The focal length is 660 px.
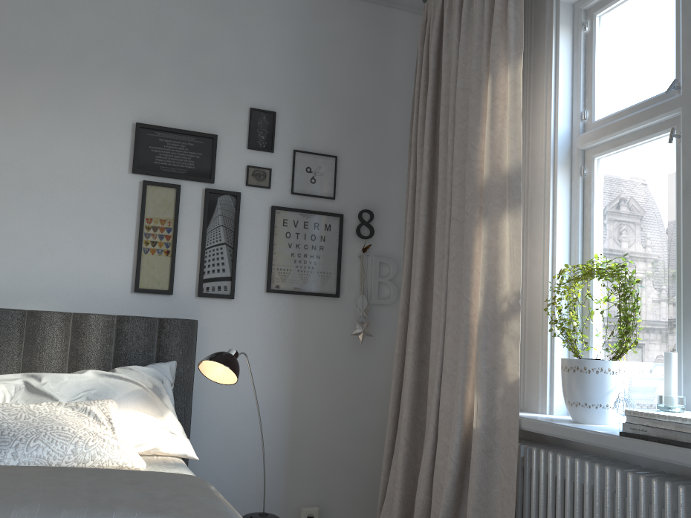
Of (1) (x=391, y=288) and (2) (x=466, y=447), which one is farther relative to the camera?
(1) (x=391, y=288)

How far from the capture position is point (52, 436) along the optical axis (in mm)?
1988

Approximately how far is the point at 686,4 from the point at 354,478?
7.79 ft

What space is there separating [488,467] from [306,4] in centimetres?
236

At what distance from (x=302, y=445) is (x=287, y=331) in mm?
545

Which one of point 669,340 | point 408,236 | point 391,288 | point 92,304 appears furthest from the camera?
point 391,288

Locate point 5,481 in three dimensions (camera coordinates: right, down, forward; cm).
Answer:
(-80, 53, 153)

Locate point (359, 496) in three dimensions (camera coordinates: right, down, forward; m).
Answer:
(0.07, 1.15, 3.16)

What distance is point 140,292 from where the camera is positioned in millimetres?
2901

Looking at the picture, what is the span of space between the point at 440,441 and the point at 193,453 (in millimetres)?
950

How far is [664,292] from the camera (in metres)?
2.14

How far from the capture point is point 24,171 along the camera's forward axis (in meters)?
2.79

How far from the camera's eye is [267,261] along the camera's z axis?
10.3 feet

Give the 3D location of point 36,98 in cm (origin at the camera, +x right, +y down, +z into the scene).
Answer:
(-133, -69, 283)

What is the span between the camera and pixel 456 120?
273cm

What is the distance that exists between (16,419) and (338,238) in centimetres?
169

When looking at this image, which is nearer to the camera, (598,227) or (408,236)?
(598,227)

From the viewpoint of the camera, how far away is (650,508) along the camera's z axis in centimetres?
182

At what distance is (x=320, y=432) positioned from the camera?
3127 millimetres

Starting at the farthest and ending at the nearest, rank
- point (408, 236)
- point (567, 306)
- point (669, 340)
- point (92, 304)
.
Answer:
1. point (408, 236)
2. point (92, 304)
3. point (567, 306)
4. point (669, 340)

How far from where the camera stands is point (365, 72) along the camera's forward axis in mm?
3416

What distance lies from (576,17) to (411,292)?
1.30 metres
